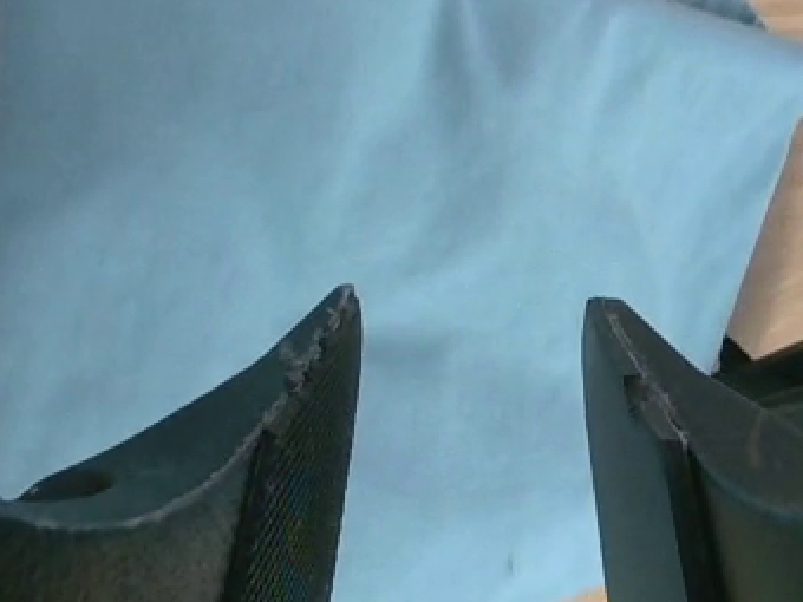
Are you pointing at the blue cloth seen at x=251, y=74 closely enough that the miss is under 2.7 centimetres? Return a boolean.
false
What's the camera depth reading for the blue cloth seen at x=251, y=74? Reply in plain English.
18.8 centimetres, roughly.
